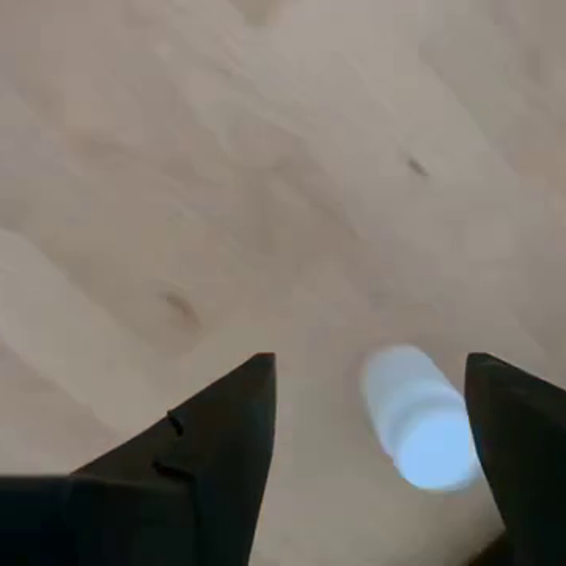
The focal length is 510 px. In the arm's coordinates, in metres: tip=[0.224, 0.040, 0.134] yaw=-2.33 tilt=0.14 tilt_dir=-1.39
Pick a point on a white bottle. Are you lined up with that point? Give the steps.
White bottle: at (417, 417)
Going straight down, the gripper lands at: (318, 251)
Gap right in the image ≈ 0.033 m
Gap up in the image ≈ -0.052 m
Image right, in the arm's axes = (cos(yaw), sin(yaw)) = (cos(-2.33), sin(-2.33)) = (-0.688, -0.725)
Image up, in the arm's axes = (-sin(yaw), cos(yaw)) = (0.725, -0.688)
Move = gap right · image right + gap up · image up = 0.033 · (-0.688, -0.725) + (-0.052) · (0.725, -0.688) = (-0.060, 0.012) m
New position = tip + move = (0.224, 0.040) + (-0.060, 0.012) = (0.164, 0.052) m
Length of the move = √((-0.060)² + 0.012²) = 0.061 m
Lined up (within 0.02 m)? 0.061 ≥ 0.02, so no
